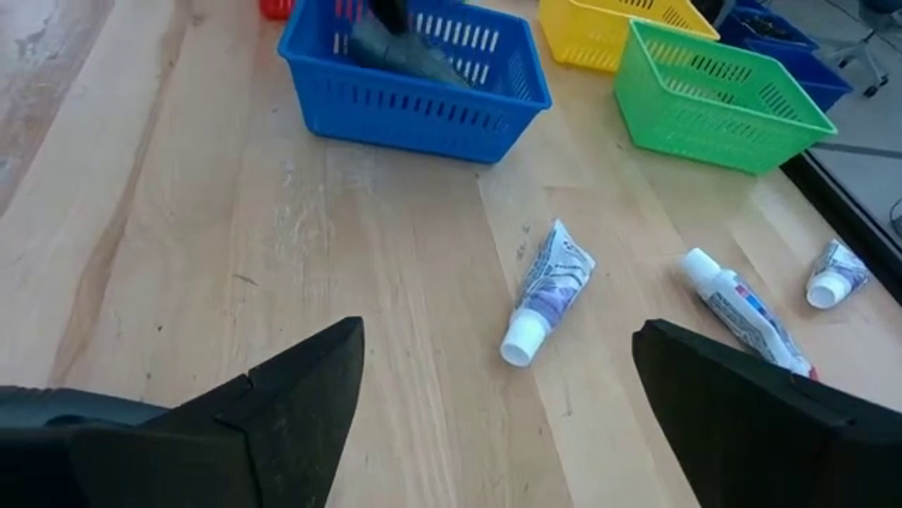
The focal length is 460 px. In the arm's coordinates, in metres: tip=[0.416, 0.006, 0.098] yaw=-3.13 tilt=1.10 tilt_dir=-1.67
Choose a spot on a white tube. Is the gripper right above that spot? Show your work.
White tube: pixel (547, 288)
Going straight down, the gripper lands at: (427, 467)
Offset right in the image ≈ 0.054 m
Offset up in the image ≈ 0.081 m
Image right, in the arm's axes = (cos(yaw), sin(yaw)) = (cos(-3.13), sin(-3.13)) = (-1.000, -0.012)
Image up, in the arm's axes = (-sin(yaw), cos(yaw)) = (0.012, -1.000)
Move = offset right × image right + offset up × image up = 0.054 × (-1.000, -0.012) + 0.081 × (0.012, -1.000) = (-0.053, -0.082) m
New position = tip + move = (0.416, 0.006) + (-0.053, -0.082) = (0.363, -0.076) m
Distance to move = √((-0.053)² + (-0.082)²) = 0.098 m
Lined up (within 0.02 m)? 0.098 ≥ 0.02, so no
